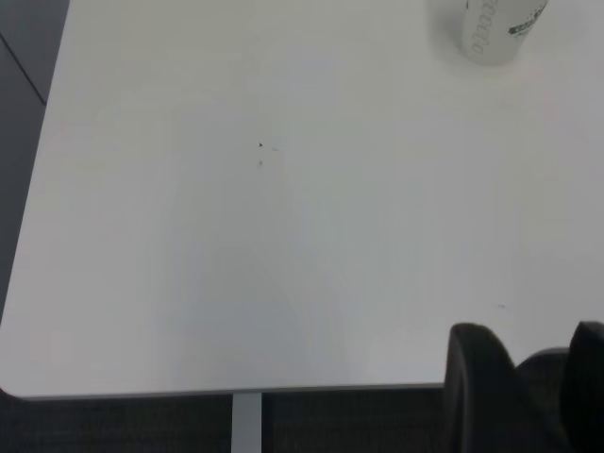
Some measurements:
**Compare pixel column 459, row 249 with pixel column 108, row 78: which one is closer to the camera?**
pixel column 459, row 249

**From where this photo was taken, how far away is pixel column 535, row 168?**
0.549m

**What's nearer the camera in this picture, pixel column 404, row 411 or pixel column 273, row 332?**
pixel column 273, row 332

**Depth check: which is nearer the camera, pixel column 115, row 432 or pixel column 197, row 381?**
pixel column 197, row 381

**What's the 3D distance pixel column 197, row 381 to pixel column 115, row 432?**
0.942m

